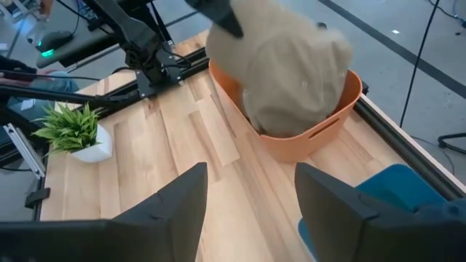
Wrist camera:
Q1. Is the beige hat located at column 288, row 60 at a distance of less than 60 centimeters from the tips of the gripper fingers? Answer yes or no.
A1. Yes.

